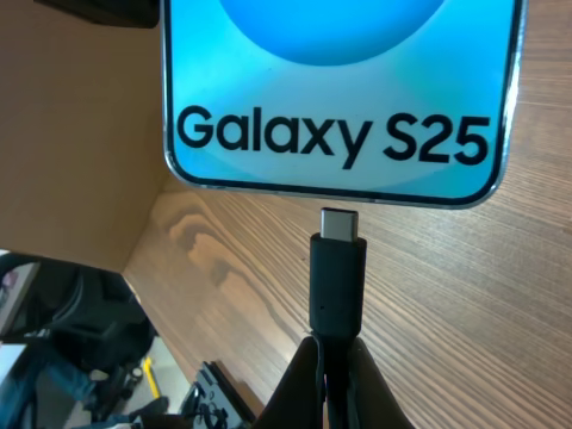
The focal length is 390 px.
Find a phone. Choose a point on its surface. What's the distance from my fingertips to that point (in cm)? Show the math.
Where the fingertips would meet: at (333, 355), depth ≈ 9.5 cm
Phone: at (340, 99), depth ≈ 6.7 cm
Ahead = object depth − fingertip depth = 6.7 − 9.5 = -2.8 cm
Right of the fingertips ≈ 0.1 cm
Down from the fingertips ≈ -5.5 cm
Distance = √(ahead² + right² + down²) = √((-2.8)² + 0.1² + (-5.5)²) = 6.2 cm
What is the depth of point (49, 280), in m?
1.560
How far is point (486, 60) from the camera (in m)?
0.063
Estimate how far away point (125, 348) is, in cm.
192.6
